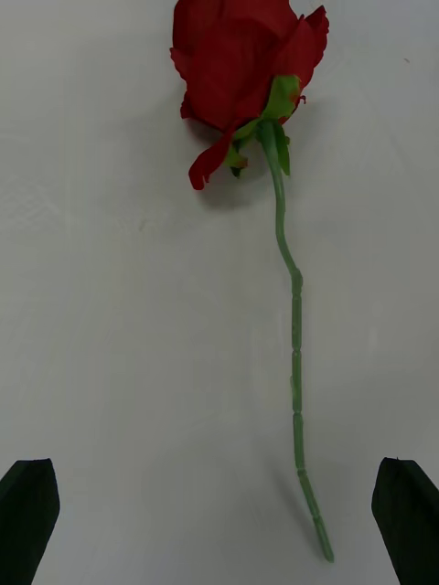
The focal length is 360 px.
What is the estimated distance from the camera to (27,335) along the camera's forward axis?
19.1 cm

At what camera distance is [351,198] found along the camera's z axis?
0.773ft

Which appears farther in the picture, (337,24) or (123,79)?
(337,24)

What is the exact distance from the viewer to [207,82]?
0.167 m

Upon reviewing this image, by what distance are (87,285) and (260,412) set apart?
0.123m

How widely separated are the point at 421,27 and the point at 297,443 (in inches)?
12.05

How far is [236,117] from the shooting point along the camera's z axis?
172mm

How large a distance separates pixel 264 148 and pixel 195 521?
0.210 meters

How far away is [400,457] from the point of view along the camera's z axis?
22.5 cm

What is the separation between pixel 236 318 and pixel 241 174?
3.53 inches

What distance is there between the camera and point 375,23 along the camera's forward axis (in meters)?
0.253

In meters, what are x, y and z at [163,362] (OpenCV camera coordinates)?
(-0.031, 0.039, 0.203)

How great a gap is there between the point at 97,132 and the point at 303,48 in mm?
120

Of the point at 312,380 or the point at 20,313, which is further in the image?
the point at 312,380

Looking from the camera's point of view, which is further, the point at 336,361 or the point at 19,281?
the point at 336,361

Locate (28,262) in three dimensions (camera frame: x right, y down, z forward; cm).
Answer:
(-10.3, -1.6, 19.4)

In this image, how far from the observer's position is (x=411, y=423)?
22.9 centimetres

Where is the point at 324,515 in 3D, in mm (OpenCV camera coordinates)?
(64, 134, 212)

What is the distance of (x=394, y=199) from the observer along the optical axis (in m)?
0.242

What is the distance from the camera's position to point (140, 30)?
0.219m

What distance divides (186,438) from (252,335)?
0.070 m
